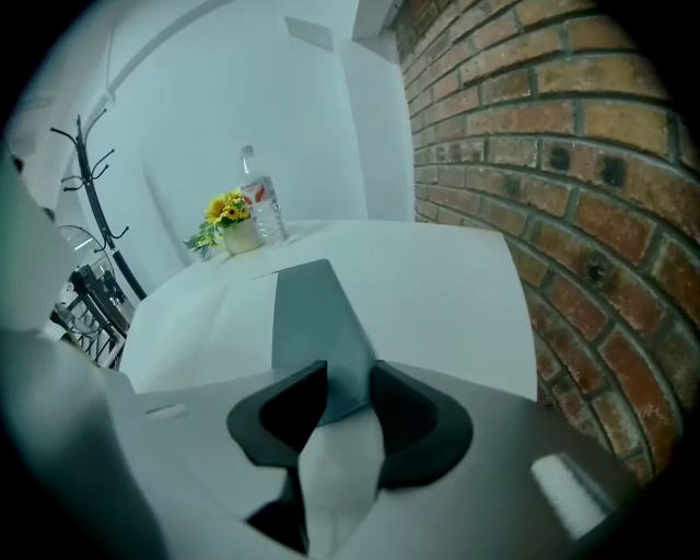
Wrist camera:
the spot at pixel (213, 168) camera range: 58.2 centimeters
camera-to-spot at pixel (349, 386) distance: 10.4 centimeters
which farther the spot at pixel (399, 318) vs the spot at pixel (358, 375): the spot at pixel (399, 318)
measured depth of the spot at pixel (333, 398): 10.0 centimeters
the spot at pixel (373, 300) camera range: 16.7 centimeters
